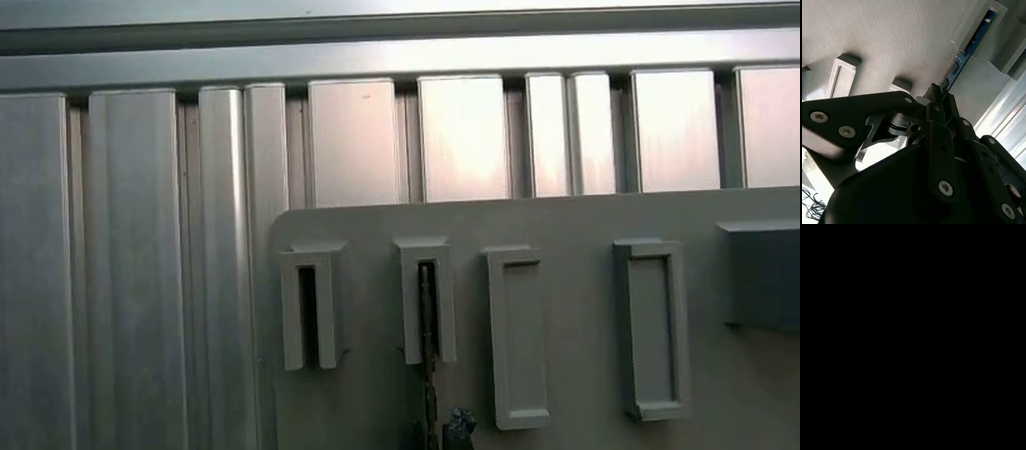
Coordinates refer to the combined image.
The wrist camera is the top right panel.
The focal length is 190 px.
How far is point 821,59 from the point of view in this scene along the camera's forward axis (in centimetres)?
16.2

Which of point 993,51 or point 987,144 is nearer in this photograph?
point 987,144

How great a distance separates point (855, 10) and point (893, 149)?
0.144m

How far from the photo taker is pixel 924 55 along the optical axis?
0.151 metres

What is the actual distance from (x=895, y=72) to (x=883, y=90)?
21mm

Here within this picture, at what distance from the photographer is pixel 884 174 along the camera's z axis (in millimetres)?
68

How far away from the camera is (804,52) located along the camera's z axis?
0.160 metres

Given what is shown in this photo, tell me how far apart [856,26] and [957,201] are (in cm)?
14.0

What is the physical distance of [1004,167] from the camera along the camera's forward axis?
10.4cm

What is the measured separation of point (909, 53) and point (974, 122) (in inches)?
3.60

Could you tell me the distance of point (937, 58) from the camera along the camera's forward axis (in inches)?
5.96

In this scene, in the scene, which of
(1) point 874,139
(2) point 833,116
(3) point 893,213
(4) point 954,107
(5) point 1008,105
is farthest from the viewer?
(5) point 1008,105

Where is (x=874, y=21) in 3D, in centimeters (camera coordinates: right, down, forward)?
(-3.0, -6.9, 14.2)

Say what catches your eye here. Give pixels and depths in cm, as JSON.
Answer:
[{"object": "grey holder block", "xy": [969, 29], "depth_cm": 11.7}, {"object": "ram stick", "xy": [963, 56], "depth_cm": 12.6}]

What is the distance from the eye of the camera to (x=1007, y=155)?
0.110 meters

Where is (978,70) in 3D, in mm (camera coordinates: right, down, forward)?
(54, -35, 153)

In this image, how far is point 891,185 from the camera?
0.066 m

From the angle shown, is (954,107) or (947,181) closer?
(947,181)
